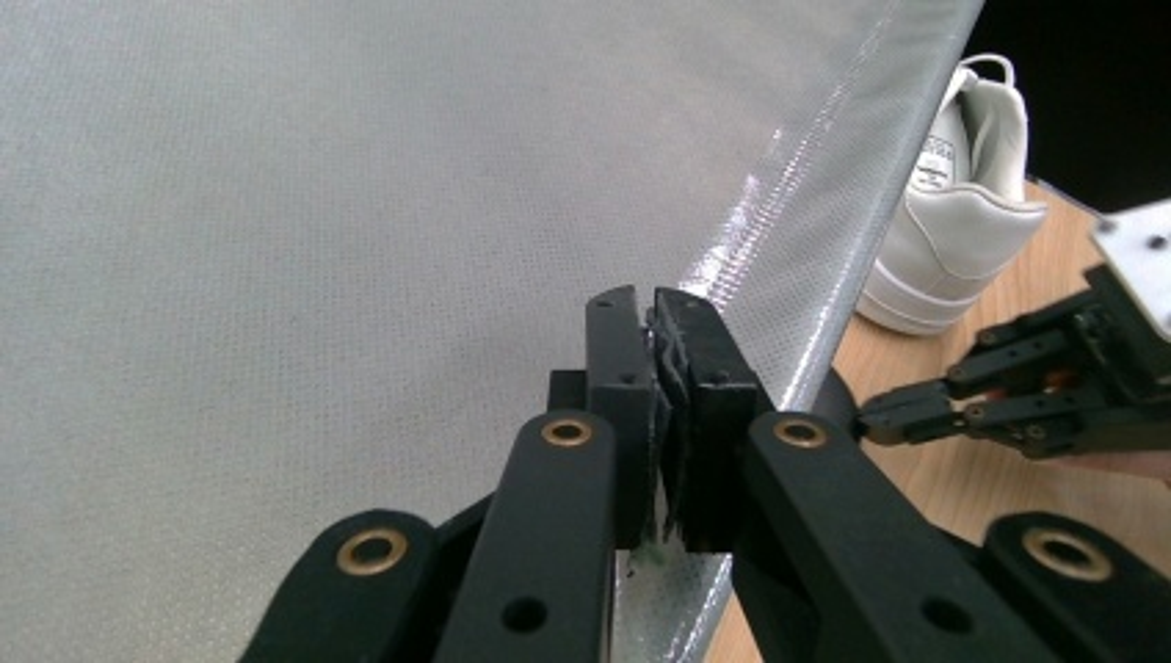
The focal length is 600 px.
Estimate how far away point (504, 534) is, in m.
0.057
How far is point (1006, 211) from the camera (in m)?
0.302
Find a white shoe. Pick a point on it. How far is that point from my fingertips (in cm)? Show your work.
Where the fingertips would meet: at (639, 342), depth ≈ 11.2 cm
White shoe: at (965, 222), depth ≈ 30.7 cm
Forward = object depth - fingertip depth = 30.7 - 11.2 = 19.5 cm
Right of the fingertips ≈ 18.6 cm
Down from the fingertips ≈ -5.8 cm
Straight-line distance = sqrt(forward^2 + right^2 + down^2) = sqrt(19.5^2 + 18.6^2 + (-5.8)^2) = 27.6 cm
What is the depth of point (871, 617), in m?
0.048
